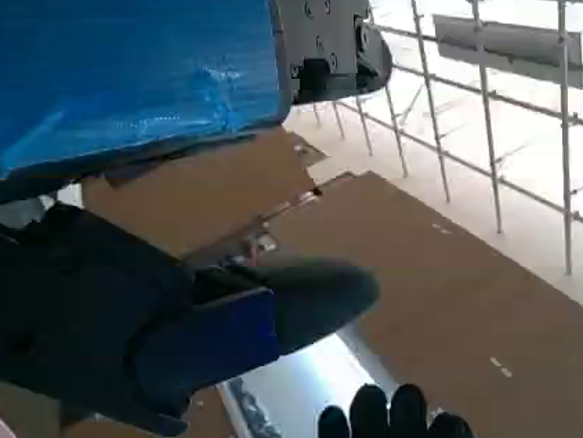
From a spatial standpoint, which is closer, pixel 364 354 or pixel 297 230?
pixel 364 354

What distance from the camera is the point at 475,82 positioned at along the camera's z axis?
3.434 meters

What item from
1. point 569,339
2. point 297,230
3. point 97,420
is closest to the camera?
point 569,339

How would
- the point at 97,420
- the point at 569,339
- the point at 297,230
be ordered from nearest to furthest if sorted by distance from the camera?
1. the point at 569,339
2. the point at 97,420
3. the point at 297,230

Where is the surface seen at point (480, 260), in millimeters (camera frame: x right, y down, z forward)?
(967, 213, 2778)

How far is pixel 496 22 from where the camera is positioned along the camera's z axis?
9.843ft

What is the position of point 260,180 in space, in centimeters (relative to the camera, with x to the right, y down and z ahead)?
(-21.6, -26.9, 379.6)

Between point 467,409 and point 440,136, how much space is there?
7.361 feet

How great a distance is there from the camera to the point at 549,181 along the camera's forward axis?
3.216m

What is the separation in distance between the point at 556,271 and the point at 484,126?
3.467ft

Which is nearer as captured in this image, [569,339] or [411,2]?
[569,339]

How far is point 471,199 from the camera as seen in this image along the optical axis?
12.155 ft

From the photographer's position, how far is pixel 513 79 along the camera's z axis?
3162 mm

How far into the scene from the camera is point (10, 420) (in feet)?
8.346

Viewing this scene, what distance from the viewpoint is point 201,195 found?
12.330 feet

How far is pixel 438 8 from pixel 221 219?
77.27 inches

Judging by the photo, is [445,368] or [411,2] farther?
[411,2]

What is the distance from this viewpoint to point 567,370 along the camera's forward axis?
2.106 metres

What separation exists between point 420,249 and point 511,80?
3.771 feet

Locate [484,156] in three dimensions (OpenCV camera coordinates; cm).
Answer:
(128.6, -41.5, 362.3)

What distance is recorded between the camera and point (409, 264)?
2.919 meters

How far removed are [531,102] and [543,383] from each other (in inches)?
66.83

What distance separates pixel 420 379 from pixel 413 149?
235.7cm
